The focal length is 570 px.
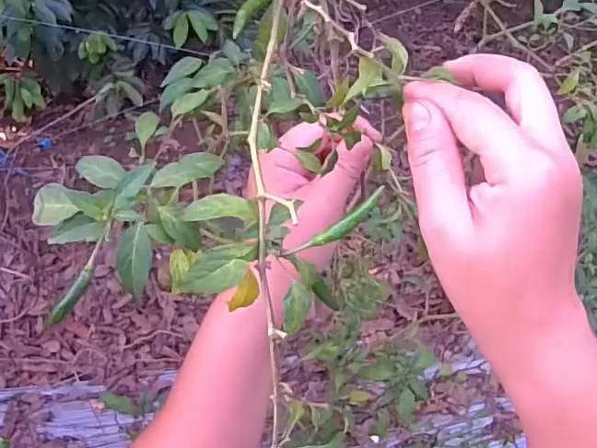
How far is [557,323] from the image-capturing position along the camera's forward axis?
23.5cm

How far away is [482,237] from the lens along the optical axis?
0.223m

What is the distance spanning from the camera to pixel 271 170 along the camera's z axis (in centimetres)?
34.1

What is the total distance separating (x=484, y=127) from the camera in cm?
22.5

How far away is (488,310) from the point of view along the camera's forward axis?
0.780 feet

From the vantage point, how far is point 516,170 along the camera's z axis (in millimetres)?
213

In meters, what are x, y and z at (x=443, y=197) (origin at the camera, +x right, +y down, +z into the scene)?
(0.061, -0.011, 0.234)

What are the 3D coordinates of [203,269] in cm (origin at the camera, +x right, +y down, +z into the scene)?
(-3.9, 1.9, 23.1)

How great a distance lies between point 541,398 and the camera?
0.819ft

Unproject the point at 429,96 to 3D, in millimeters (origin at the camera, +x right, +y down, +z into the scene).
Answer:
(59, -57, 244)

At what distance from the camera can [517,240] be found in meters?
0.218

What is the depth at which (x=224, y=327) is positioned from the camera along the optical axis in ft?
1.139
